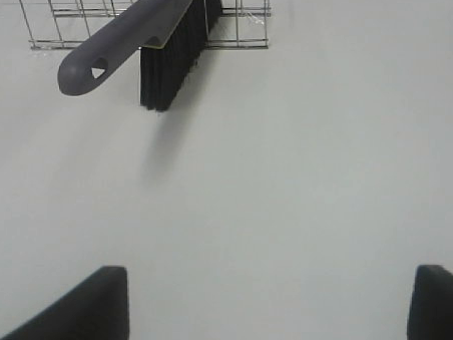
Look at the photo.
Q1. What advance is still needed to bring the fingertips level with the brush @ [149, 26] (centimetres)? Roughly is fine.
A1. 38

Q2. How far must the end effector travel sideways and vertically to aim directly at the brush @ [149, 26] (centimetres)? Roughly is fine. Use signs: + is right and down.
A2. (-10, -3)

